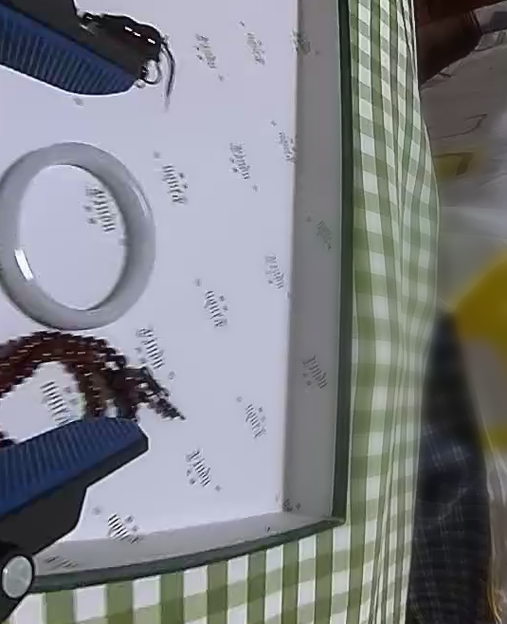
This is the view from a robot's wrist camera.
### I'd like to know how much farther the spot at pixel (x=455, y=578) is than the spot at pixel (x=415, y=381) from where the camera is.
About 25.2 cm.

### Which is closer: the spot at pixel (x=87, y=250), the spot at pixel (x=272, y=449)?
Closer: the spot at pixel (x=87, y=250)

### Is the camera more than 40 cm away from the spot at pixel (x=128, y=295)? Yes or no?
no

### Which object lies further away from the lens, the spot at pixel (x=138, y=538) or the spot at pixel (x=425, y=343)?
The farther one is the spot at pixel (x=425, y=343).

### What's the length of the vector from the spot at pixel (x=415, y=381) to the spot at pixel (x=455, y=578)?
43.5 cm or so.

